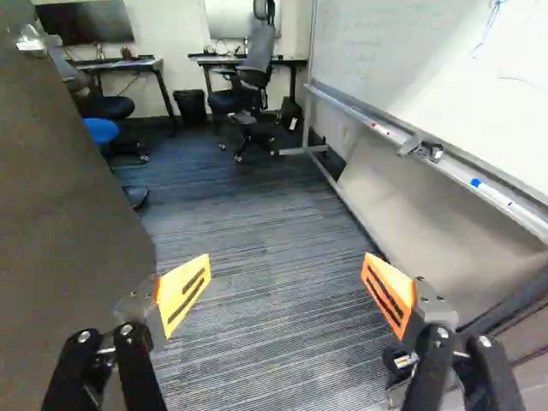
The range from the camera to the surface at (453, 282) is 0.873 metres.
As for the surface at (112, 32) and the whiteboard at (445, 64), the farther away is the surface at (112, 32).
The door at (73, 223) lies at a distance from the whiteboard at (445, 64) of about 1.260 metres.
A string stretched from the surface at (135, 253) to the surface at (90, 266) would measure 0.328 metres.
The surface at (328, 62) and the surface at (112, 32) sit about 2.304 metres from each other.
